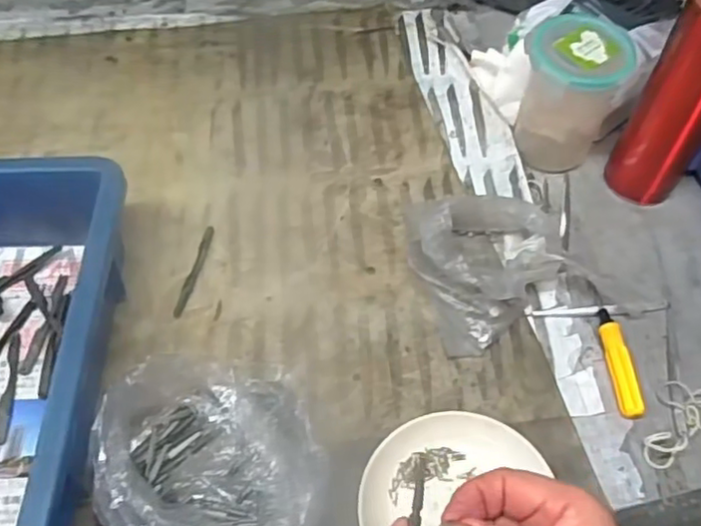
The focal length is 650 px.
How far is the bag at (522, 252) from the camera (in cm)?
48.3
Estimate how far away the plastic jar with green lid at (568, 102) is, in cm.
52.6
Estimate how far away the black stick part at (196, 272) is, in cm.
48.1
